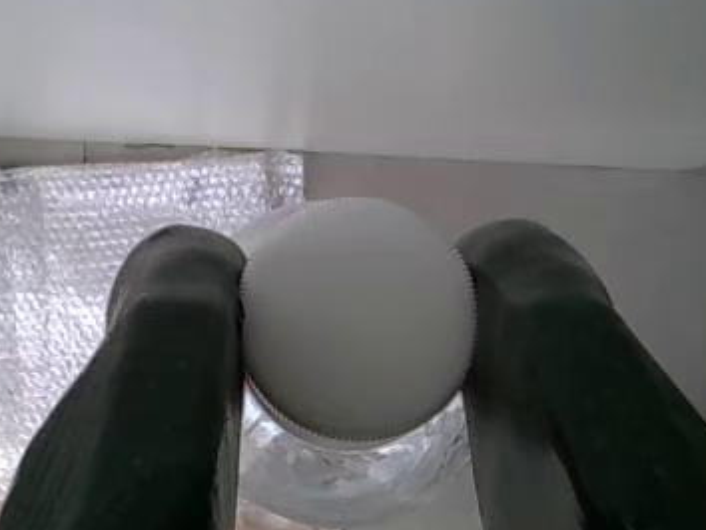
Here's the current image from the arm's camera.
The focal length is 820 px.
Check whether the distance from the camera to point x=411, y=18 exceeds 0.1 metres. yes
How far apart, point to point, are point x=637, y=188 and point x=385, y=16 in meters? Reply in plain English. Measured point to point, point x=637, y=188 and point x=385, y=16 are 0.463 metres apart.
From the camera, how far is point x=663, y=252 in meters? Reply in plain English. Point x=663, y=252 appears at a camera distance of 0.647 metres.
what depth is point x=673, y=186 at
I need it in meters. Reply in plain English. From the lens, point x=673, y=186 is about 0.641 metres away.
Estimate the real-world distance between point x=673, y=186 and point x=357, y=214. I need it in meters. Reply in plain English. From point x=673, y=186 to point x=357, y=214 it is 0.601 metres.
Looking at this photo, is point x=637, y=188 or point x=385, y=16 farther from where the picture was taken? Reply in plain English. As for point x=637, y=188 and point x=385, y=16, the farther away is point x=637, y=188.
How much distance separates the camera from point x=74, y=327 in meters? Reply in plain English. From the viewpoint of this photo, point x=74, y=327 is 0.680 metres away.
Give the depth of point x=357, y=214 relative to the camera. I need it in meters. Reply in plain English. The distance between the lens and point x=357, y=214 is 0.095 metres.
